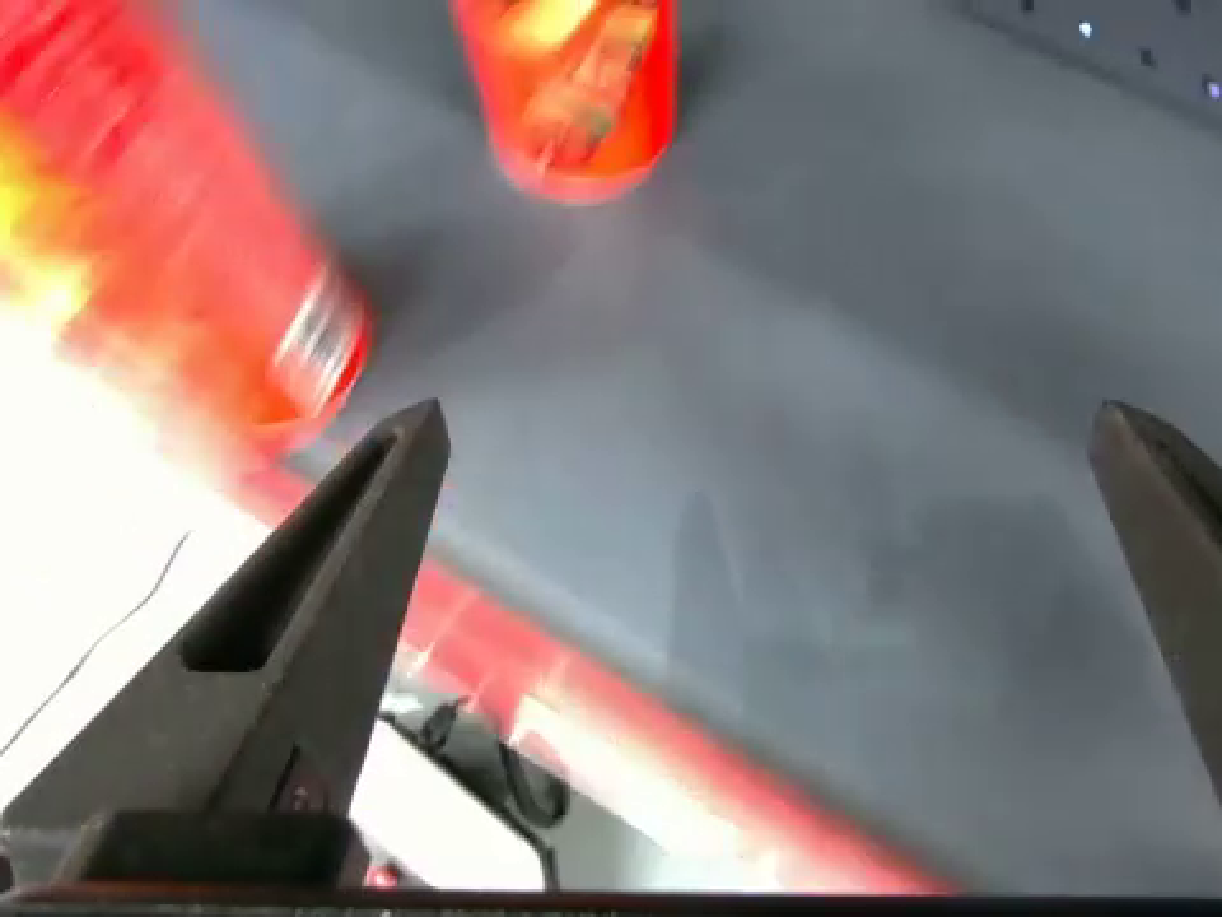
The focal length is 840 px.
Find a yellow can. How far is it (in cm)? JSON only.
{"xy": [561, 87], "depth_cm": 25.1}
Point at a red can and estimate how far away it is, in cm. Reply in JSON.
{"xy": [143, 230], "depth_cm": 17.4}
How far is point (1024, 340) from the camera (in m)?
0.292
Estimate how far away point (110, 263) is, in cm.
17.4
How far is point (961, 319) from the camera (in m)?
0.293
